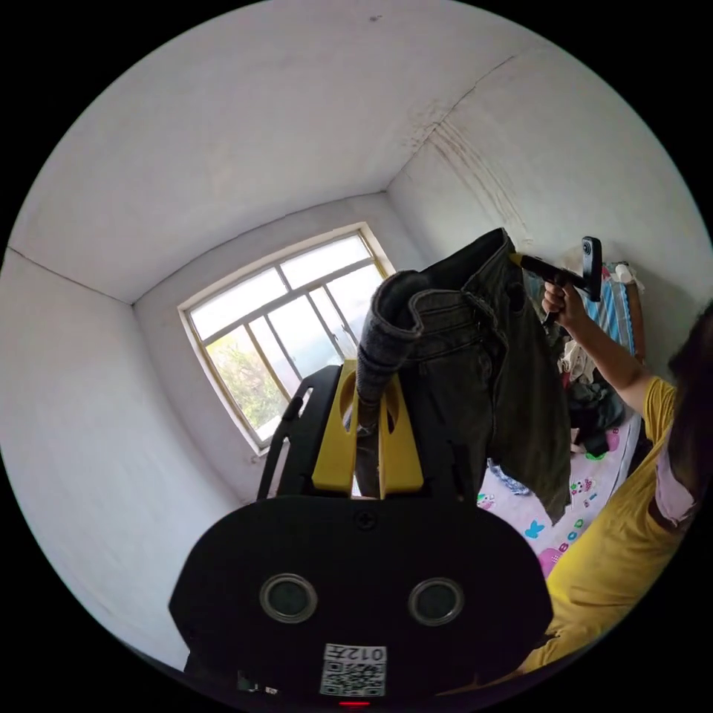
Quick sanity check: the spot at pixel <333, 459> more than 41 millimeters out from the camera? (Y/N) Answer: Y
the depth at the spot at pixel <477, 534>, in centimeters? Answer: 4.0
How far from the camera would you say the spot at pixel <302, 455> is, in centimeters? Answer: 6.9
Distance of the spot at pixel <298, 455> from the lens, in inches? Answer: 2.7
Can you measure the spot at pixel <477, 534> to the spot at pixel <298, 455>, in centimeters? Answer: 6.3
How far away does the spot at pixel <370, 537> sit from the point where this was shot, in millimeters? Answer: 43
